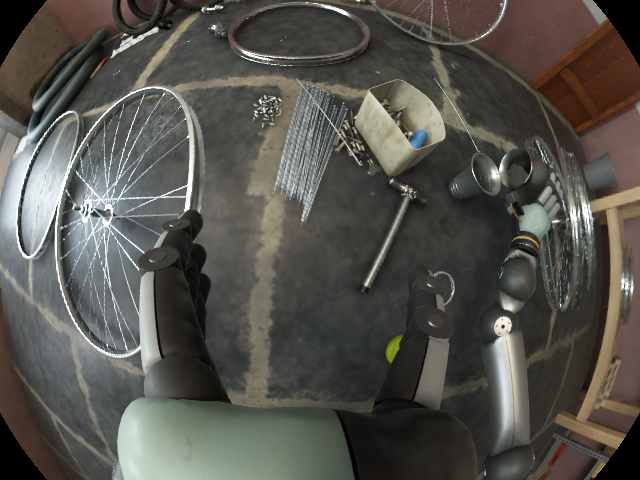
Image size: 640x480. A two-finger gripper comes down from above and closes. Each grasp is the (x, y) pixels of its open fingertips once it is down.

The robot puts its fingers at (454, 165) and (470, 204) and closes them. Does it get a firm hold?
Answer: No

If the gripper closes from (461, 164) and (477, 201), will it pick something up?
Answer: Yes

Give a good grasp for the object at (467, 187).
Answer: [[459, 166], [478, 200]]

